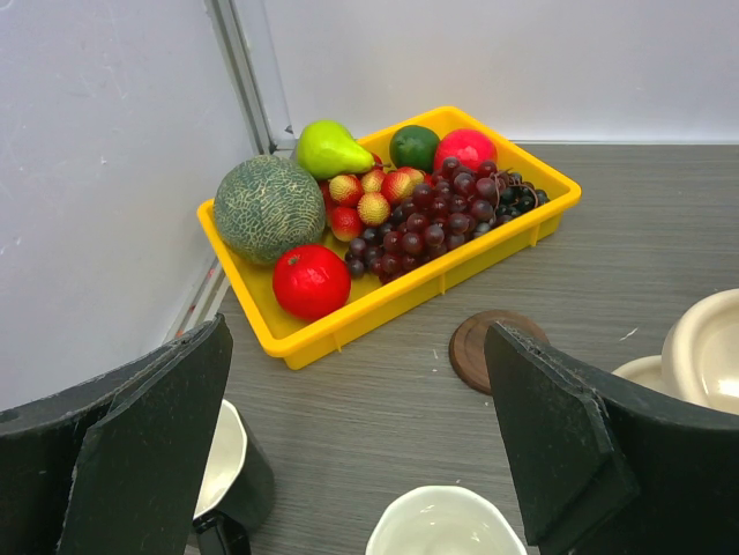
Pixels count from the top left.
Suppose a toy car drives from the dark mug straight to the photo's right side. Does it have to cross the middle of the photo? Yes.
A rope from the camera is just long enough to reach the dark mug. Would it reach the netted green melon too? No.
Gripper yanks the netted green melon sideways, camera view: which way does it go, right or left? Right.
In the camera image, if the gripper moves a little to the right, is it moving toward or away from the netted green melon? Away from.
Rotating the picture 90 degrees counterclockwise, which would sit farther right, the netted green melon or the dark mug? The dark mug.
